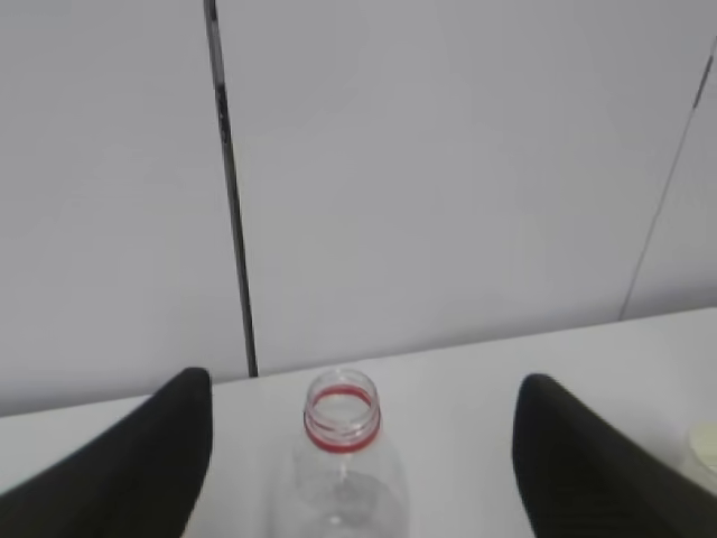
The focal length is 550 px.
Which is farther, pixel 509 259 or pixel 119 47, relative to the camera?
pixel 509 259

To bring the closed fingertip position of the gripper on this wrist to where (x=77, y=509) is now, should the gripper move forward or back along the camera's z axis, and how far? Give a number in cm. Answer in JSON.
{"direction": "back", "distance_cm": 5.1}

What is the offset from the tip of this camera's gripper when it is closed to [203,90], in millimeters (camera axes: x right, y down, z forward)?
(-110, -146, 262)

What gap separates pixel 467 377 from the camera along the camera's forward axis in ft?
1.73

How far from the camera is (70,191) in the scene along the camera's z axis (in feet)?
1.32

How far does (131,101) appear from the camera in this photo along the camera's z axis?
376 millimetres

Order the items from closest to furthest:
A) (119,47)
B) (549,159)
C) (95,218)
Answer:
1. (119,47)
2. (95,218)
3. (549,159)

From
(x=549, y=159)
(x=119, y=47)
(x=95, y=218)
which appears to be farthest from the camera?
(x=549, y=159)

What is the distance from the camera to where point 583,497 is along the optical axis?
89 millimetres

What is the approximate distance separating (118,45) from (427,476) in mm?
381

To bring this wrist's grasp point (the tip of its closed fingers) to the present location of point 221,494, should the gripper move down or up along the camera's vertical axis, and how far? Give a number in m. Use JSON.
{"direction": "down", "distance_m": 0.150}

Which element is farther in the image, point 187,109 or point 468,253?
point 468,253

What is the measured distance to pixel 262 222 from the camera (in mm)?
446

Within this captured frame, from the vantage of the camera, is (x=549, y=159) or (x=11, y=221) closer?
(x=11, y=221)

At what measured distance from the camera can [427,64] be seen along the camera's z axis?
1.340 ft

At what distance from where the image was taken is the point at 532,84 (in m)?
0.44

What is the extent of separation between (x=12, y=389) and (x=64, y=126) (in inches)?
10.01

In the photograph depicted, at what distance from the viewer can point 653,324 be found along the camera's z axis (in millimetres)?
592

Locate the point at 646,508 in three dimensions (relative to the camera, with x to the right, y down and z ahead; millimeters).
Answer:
(38, 34, 72)

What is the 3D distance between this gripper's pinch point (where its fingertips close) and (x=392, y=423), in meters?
0.38

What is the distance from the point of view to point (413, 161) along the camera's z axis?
45.0 cm

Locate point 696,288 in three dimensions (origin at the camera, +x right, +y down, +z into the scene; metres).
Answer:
(0.377, 0.042, 0.621)

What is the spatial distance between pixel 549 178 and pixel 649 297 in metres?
0.22

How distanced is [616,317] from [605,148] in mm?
222

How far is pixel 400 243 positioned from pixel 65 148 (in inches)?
10.64

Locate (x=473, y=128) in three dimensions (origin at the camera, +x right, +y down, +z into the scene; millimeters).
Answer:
(93, -99, 447)

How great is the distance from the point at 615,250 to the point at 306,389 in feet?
1.11
